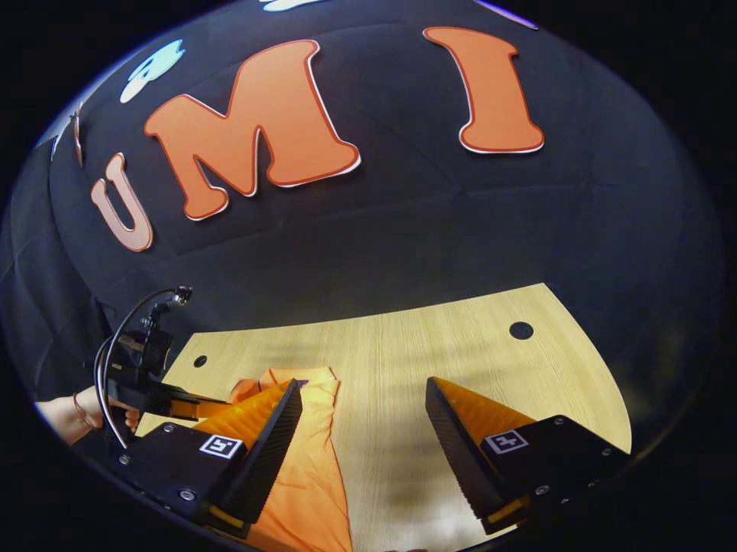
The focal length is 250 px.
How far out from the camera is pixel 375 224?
410 millimetres

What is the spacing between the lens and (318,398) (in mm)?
393

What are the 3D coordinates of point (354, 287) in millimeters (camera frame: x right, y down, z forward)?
(-30, 29, 522)

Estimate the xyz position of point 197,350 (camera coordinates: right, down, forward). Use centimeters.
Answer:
(-52.4, 26.0, 59.0)

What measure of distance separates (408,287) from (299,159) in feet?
1.164

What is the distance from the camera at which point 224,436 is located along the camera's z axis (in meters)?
0.069

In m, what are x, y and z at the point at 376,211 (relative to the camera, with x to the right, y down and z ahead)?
(0.014, -0.121, 0.391)

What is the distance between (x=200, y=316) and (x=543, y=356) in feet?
2.854

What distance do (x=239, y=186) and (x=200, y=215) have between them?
0.385 feet

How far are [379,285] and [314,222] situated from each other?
0.203 m

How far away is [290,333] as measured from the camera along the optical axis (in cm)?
60.5

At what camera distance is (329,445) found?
0.991 ft

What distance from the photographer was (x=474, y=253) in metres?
0.446

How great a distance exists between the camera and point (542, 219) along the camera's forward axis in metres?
0.375

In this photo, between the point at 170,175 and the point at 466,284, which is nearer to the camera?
the point at 170,175

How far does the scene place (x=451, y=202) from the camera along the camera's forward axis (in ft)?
1.223

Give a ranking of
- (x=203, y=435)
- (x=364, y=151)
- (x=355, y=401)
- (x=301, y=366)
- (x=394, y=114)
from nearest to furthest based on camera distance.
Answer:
1. (x=203, y=435)
2. (x=394, y=114)
3. (x=364, y=151)
4. (x=355, y=401)
5. (x=301, y=366)

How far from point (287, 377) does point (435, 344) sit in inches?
12.60

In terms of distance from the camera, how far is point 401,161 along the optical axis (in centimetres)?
32.7

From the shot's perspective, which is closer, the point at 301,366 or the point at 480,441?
the point at 480,441

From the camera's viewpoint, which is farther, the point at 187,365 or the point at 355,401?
the point at 187,365

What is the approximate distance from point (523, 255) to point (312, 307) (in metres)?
0.493

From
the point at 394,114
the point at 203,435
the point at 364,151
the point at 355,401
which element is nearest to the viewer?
the point at 203,435
